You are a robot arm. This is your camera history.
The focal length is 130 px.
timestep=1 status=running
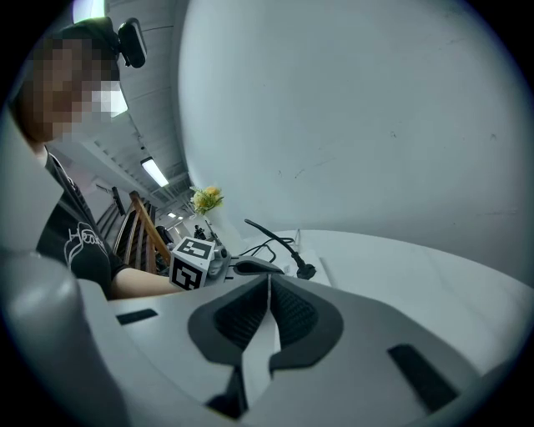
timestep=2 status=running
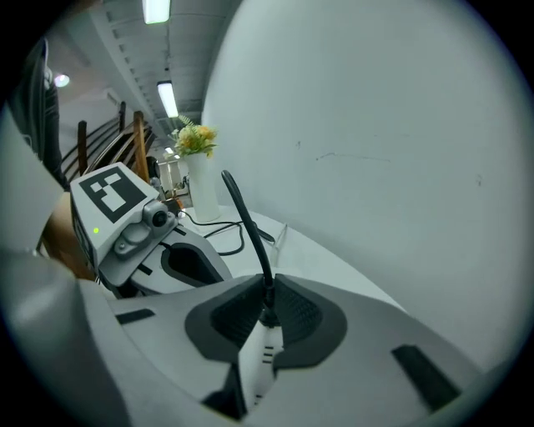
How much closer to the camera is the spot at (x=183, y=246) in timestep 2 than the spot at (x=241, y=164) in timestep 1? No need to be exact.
19 inches.

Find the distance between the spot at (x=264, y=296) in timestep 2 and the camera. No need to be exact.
4 inches.

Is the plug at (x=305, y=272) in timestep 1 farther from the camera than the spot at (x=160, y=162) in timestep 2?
No.

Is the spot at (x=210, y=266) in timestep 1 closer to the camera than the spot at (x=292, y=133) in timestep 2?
Yes.

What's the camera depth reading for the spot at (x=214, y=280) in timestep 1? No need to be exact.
7 inches.

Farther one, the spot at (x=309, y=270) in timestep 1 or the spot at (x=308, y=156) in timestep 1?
The spot at (x=308, y=156) in timestep 1.

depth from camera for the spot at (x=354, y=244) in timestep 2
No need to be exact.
8 inches.

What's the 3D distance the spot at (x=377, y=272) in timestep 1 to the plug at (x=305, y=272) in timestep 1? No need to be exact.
5 inches.

